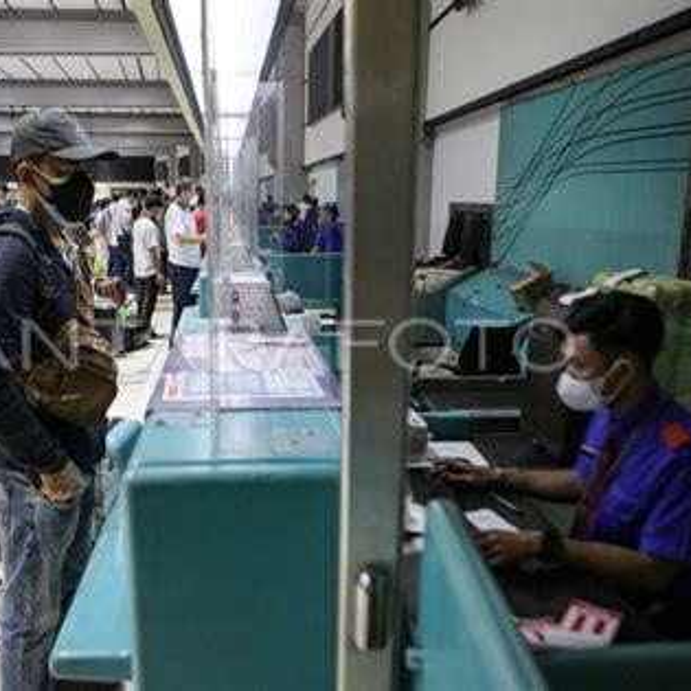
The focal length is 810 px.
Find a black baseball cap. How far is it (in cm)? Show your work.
Location: (53, 137)
Endpoints: (14, 130), (117, 154)
Size in the image = √((117 - 14)² + (154 - 130)²) = 106 px
True size ≈ 22.0 cm
Depth = focal length × true size / size in the image = 810 × 22.0 / 106 = 168.1 cm
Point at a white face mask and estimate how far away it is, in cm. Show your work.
Location: (586, 391)
Endpoints: (558, 393), (624, 387)
Size in the image = √((624 - 558)² + (393 - 387)²) = 66 px
True size ≈ 11.6 cm
Depth = focal length × true size / size in the image = 810 × 11.6 / 66 = 142.4 cm
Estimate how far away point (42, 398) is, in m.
1.620
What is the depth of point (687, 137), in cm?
286.1
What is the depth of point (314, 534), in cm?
113.8
